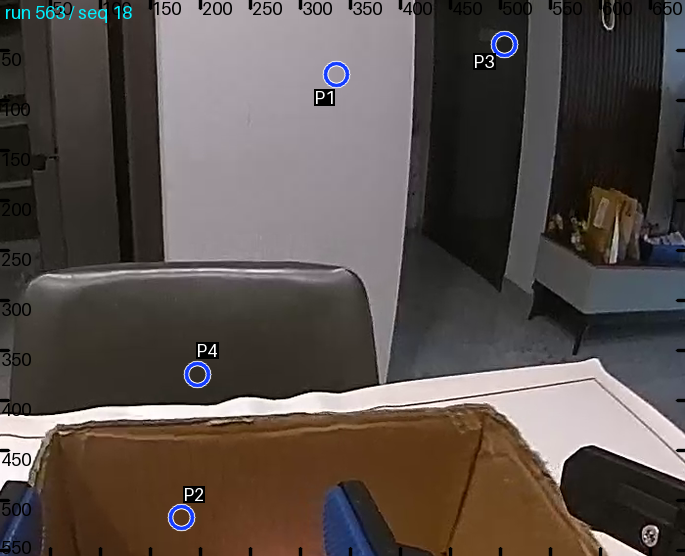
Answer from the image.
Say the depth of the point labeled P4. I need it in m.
0.58 metres

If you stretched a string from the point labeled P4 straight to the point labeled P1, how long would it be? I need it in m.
0.92 metres

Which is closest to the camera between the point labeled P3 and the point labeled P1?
The point labeled P1

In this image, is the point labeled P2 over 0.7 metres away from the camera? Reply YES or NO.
NO

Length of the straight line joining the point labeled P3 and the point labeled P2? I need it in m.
2.92 metres

